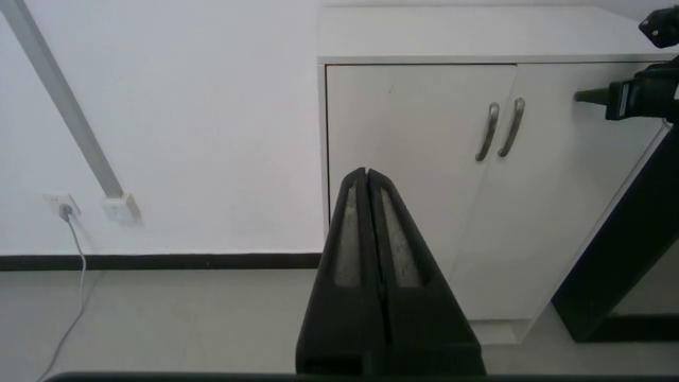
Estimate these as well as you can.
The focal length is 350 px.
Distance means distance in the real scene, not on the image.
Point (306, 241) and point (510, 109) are 68.2 cm apart.
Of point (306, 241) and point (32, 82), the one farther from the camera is point (306, 241).
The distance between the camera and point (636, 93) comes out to 37.9 cm.
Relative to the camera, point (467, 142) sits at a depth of 48.6 cm.
